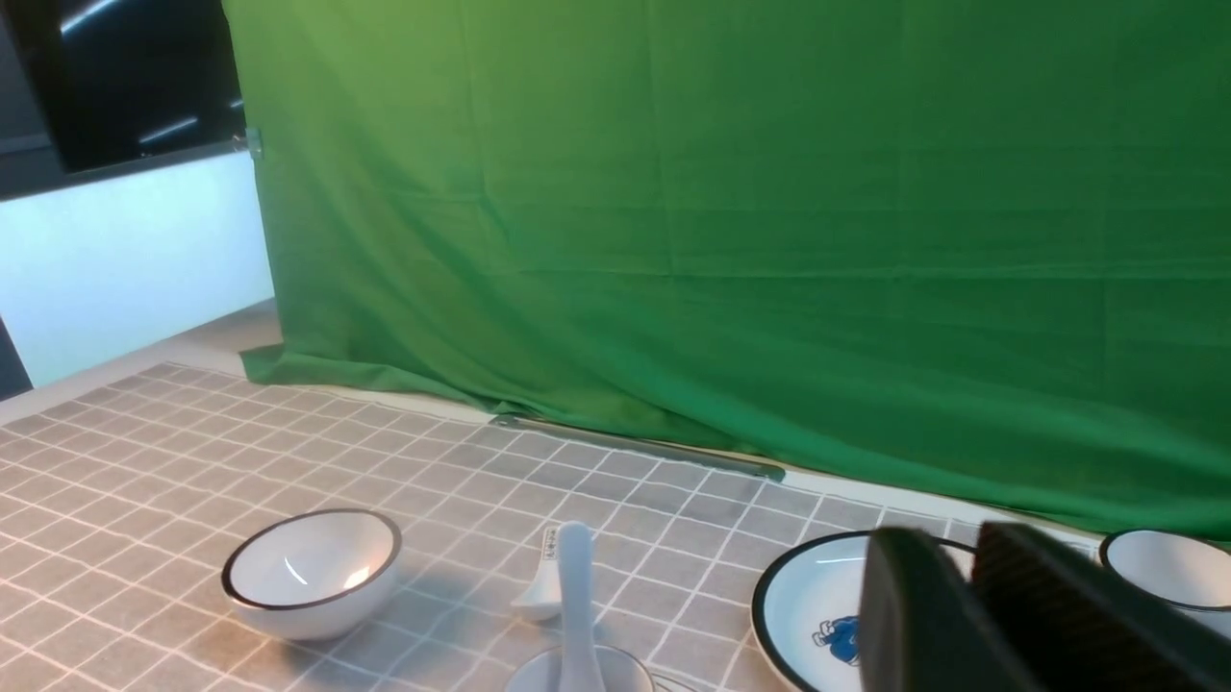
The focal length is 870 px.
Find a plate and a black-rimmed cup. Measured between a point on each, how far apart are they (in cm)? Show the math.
Plate: pixel (810, 587), depth ≈ 58.8 cm
Black-rimmed cup: pixel (310, 573), depth ≈ 60.2 cm
Offset across the image ≈ 34.1 cm
Depth offset = 60.2 - 58.8 = 1.4 cm
Straight-line distance = √(offset across the image² + depth offset²) = √(34.1² + 1.4²) = 34.1 cm
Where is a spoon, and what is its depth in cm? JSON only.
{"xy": [579, 666], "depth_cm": 42.2}
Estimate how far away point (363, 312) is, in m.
0.941
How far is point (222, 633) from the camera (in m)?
0.590
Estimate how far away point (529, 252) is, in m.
0.813
